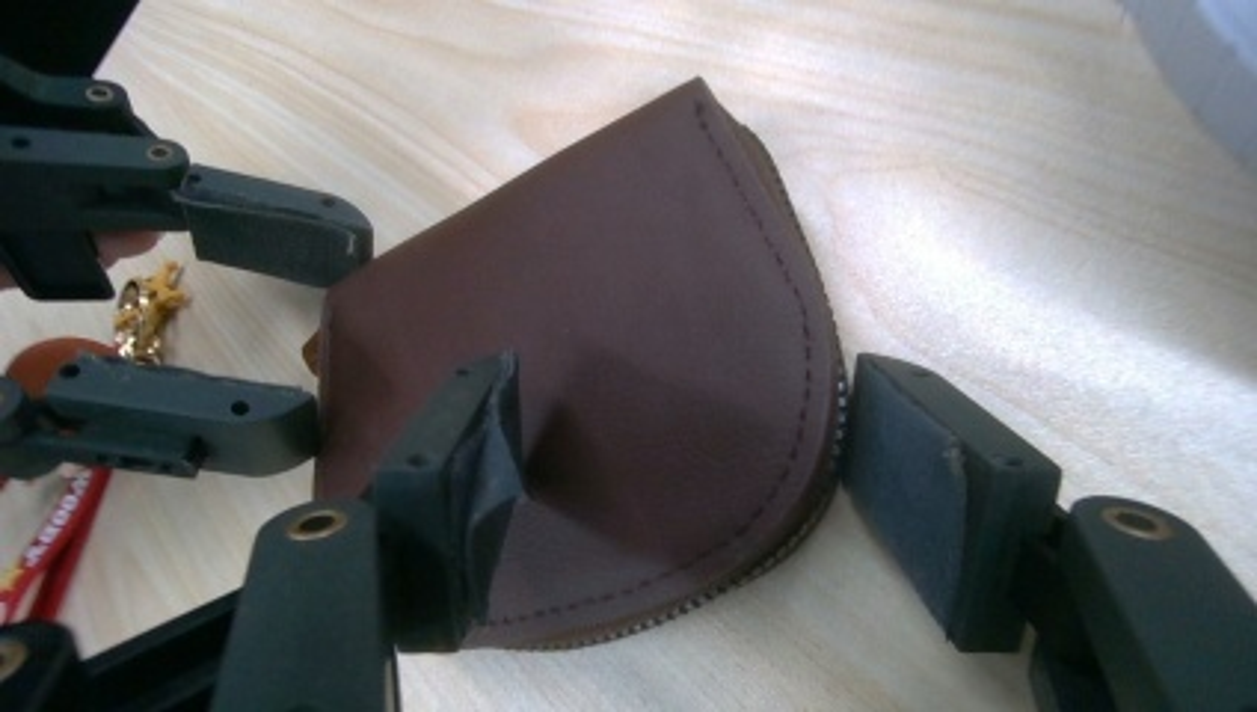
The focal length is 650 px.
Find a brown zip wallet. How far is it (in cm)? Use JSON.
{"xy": [627, 268], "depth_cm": 10.8}
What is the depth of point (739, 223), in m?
0.101
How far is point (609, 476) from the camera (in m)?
0.101
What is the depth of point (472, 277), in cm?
11.8
